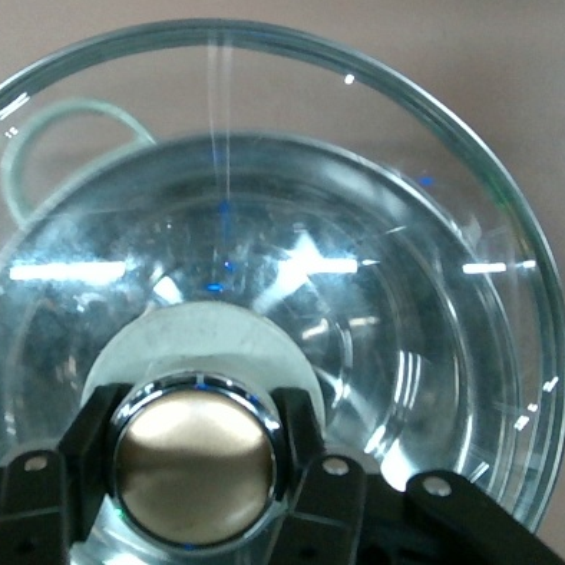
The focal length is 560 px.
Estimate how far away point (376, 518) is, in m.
0.106
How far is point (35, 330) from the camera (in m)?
0.195
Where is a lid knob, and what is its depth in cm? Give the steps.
Location: (194, 462)
Opposite edges: (115, 467), (273, 467)
Apparent size = 273 − 115 = 158 px
Real size ≈ 3.7 cm
Depth = focal length × real size / apparent size = 560 × 3.7 / 158 = 13.1 cm
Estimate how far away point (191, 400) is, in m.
0.129
